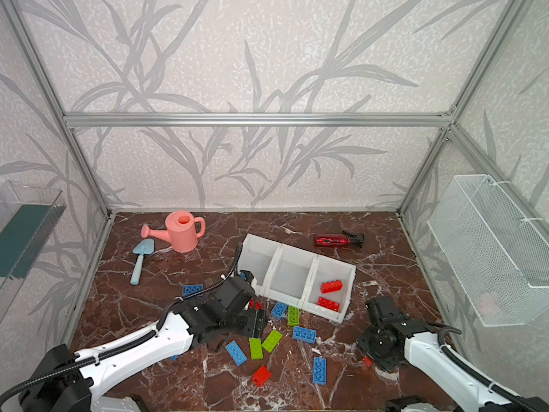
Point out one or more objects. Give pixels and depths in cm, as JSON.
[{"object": "red lego", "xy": [262, 374], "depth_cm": 81.6}, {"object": "blue lego", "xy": [320, 363], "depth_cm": 84.0}, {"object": "blue lego", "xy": [299, 333], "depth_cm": 89.7}, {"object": "blue lego under bins", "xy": [280, 309], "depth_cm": 94.6}, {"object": "green lego centre tilted", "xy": [271, 340], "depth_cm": 89.3}, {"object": "pink watering can", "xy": [183, 231], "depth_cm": 102.6}]
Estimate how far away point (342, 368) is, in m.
0.852
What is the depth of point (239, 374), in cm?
84.2
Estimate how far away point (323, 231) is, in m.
1.168
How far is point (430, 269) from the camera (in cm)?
110.7
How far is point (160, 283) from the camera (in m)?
1.039
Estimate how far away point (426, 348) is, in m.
0.562
